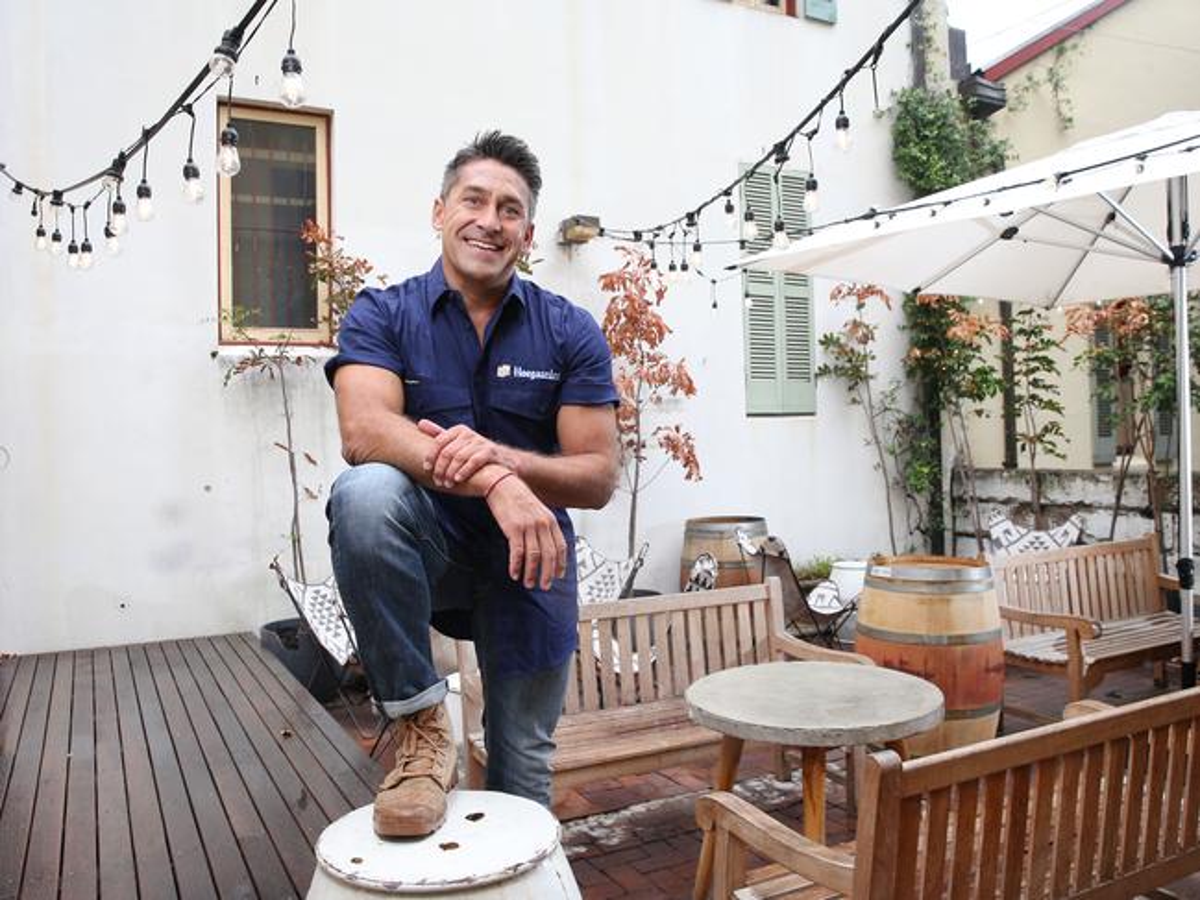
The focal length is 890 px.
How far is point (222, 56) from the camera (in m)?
2.754
